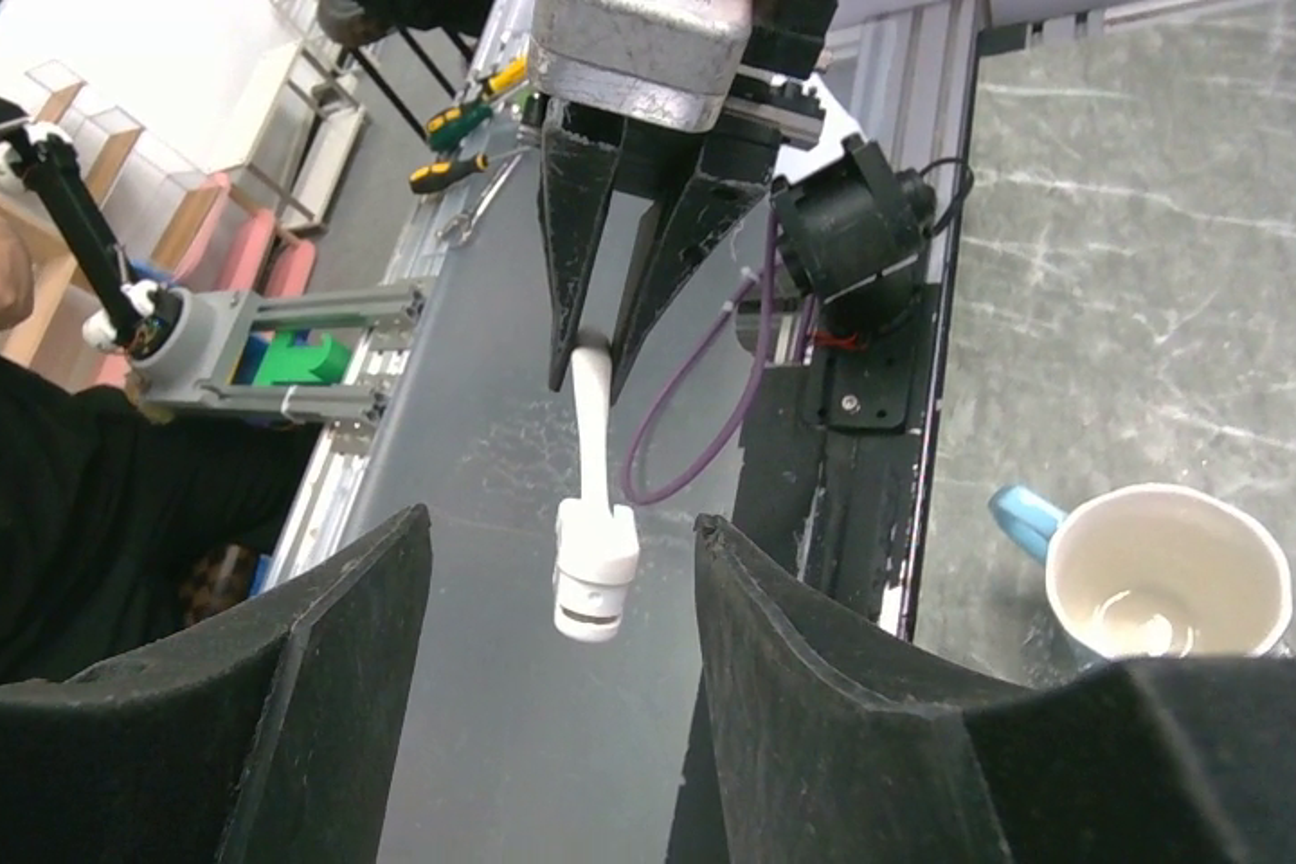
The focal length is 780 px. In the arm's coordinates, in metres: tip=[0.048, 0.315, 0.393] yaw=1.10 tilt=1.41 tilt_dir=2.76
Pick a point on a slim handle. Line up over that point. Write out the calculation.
Slim handle: pixel (1026, 517)
Going straight down, the gripper lands at: (577, 539)
Error right in the picture: about 0.091 m
Error up in the picture: about 0.088 m
Picture right, in the arm's axes = (cos(yaw), sin(yaw)) = (cos(1.10), sin(1.10)) = (0.454, 0.891)
Picture up, in the arm's axes = (-sin(yaw), cos(yaw)) = (-0.891, 0.454)
Move = error right * picture right + error up * picture up = 0.091 * (0.454, 0.891) + 0.088 * (-0.891, 0.454) = (-0.037, 0.121) m
Goal = tip + move = (0.048, 0.315) + (-0.037, 0.121) = (0.011, 0.436) m
Length of the move = sqrt((-0.037)^2 + 0.121^2) = 0.127 m
Lined up to begin with (within 0.02 m)? 0.127 >= 0.02, so no
